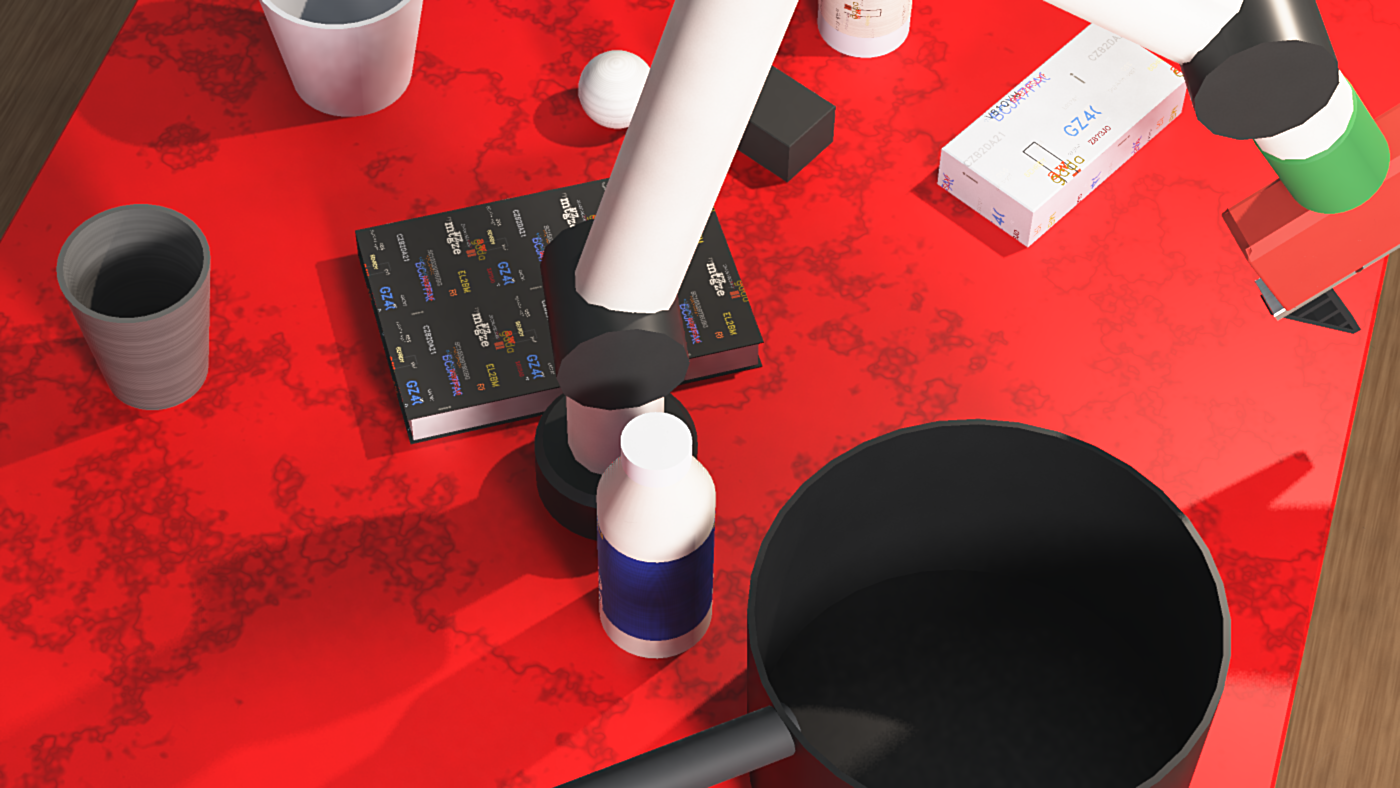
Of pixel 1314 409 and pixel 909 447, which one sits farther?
pixel 1314 409

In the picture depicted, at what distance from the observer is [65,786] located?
1.318 metres

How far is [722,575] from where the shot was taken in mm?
1387

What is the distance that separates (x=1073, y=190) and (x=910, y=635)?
27.0 centimetres

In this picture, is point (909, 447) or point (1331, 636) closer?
point (909, 447)

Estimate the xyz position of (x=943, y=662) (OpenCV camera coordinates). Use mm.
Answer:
(110, 121, 1357)

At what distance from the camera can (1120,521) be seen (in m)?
1.312

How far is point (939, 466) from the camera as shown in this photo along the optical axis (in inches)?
52.00

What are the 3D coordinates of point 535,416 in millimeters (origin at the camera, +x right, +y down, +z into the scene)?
(-79, 11, 1439)

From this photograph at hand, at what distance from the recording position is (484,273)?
1464 millimetres

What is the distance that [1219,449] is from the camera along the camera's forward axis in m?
1.433

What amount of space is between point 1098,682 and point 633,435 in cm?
25.0

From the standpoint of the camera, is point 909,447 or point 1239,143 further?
point 1239,143

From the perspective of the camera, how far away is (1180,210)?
152.0cm

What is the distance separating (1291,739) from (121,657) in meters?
1.023

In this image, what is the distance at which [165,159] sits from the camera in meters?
1.531

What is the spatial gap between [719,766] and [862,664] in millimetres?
175
